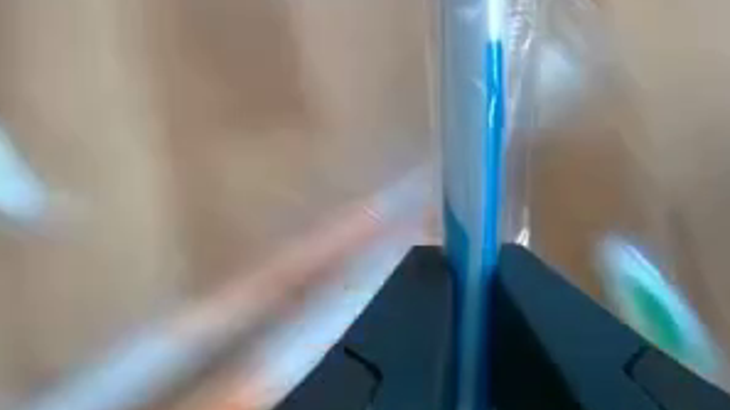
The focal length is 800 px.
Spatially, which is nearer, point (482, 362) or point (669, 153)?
point (482, 362)

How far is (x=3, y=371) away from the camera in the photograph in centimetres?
19.2

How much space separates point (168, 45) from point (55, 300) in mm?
69

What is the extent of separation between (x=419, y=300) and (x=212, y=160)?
5.03 inches

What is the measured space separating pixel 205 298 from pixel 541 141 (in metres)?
0.097

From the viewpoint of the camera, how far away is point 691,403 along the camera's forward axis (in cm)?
6.4

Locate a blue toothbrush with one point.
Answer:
[463, 15]

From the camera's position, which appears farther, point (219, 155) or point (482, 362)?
point (219, 155)

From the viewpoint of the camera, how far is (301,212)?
20.5 cm

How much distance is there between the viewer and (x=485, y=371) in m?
0.094

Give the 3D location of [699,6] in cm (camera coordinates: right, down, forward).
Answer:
(9.8, -5.8, 22.5)

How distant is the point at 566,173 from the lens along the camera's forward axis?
0.700 ft

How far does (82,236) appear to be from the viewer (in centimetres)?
19.9

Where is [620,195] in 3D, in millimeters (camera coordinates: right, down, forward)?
(69, -3, 214)

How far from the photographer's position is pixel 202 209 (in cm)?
20.2

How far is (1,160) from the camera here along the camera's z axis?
0.186 metres

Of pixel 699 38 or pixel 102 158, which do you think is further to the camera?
pixel 699 38

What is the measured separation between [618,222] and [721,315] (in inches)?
1.45
